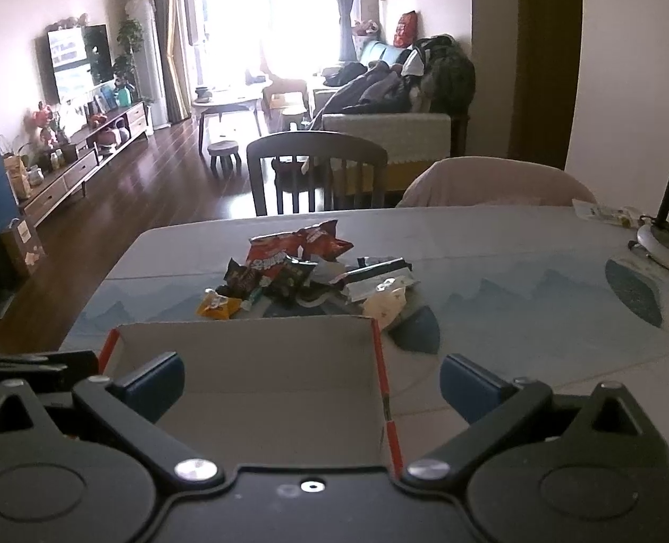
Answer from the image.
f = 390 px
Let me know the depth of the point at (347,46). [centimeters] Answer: 428.5 centimeters, roughly.
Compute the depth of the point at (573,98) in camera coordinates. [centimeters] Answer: 201.1 centimeters or so.
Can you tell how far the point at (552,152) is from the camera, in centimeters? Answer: It's about 222.7 centimeters away.
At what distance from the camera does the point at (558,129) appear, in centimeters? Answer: Estimated at 213.2 centimeters.
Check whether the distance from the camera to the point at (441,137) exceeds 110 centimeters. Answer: yes
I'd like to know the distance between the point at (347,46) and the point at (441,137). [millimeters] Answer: Around 3029 millimeters, point to point.
